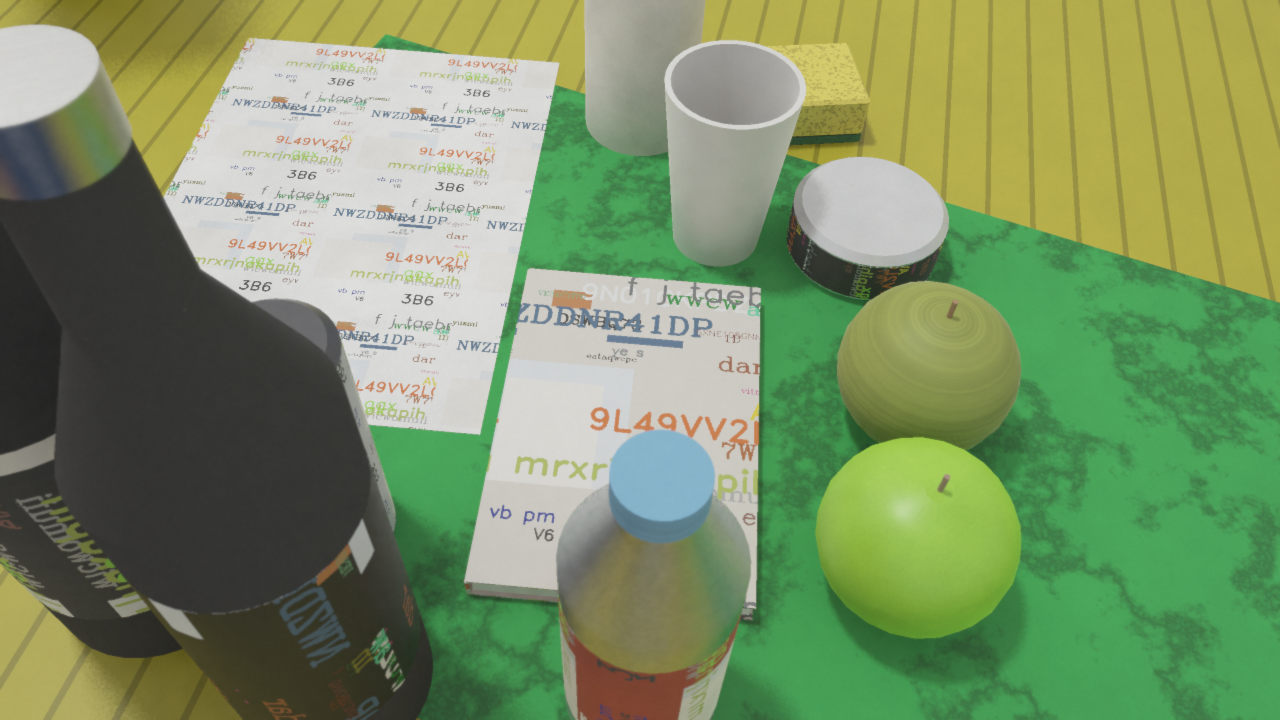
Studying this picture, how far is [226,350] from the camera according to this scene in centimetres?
24.0

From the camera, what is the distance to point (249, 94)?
0.648 meters

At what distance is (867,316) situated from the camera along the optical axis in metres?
0.470

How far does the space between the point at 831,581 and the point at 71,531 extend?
284 millimetres

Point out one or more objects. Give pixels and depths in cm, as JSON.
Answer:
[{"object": "book", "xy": [603, 394], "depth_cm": 50.0}, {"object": "cup", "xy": [727, 156], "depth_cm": 49.7}]

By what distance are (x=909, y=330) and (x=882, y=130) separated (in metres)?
0.241

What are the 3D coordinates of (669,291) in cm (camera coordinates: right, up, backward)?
(1.6, 3.6, -54.2)

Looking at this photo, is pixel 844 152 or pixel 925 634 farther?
pixel 844 152

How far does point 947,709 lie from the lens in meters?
0.424

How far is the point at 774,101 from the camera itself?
532 mm

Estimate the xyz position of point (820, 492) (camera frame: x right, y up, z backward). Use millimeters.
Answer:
(86, -63, -485)

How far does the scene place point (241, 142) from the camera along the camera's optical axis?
0.620 metres

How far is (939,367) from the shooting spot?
443 mm

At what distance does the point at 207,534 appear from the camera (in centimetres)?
25.2

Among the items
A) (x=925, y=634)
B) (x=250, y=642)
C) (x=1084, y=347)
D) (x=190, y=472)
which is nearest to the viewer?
(x=190, y=472)

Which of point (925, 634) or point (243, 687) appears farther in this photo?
point (925, 634)

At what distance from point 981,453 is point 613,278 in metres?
0.208

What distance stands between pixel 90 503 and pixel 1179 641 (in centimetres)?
42.8
